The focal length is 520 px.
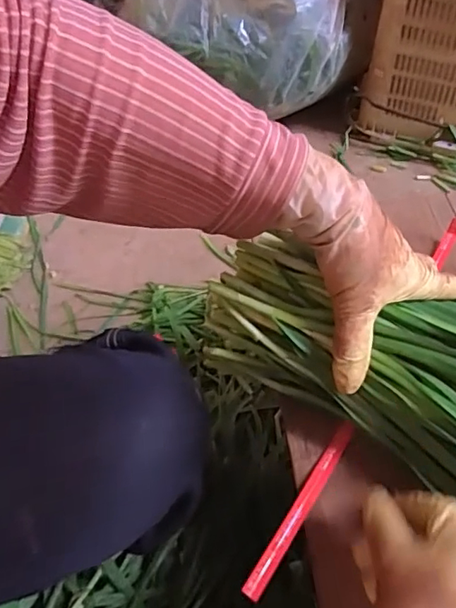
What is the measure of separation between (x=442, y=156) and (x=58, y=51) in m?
0.874

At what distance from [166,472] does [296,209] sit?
0.549 ft

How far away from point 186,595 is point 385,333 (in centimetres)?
30.1

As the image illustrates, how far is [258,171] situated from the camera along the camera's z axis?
0.284 m

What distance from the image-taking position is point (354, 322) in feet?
1.048

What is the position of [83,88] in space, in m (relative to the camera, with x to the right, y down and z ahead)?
(-0.070, -0.108, 0.262)

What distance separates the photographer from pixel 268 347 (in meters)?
0.368

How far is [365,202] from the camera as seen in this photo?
300mm

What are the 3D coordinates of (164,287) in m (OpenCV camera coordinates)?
(-0.099, -0.032, 0.893)

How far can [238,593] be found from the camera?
1.577 ft

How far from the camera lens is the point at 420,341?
326mm

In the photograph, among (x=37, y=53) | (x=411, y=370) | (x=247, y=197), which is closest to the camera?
(x=37, y=53)

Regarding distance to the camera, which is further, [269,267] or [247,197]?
[269,267]

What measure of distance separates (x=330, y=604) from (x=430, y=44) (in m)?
0.839

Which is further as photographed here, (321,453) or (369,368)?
(321,453)

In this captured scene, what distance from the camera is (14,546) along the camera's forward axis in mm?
306

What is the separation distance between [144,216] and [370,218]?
143 mm

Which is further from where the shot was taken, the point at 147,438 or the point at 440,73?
the point at 440,73

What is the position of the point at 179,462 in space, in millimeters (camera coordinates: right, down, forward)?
(-25, 89, 320)

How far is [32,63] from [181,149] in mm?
79

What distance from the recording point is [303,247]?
1.264 feet

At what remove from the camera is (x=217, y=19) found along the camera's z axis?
819mm

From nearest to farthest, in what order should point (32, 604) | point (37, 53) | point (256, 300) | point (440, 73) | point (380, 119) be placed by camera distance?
point (37, 53) → point (256, 300) → point (32, 604) → point (440, 73) → point (380, 119)
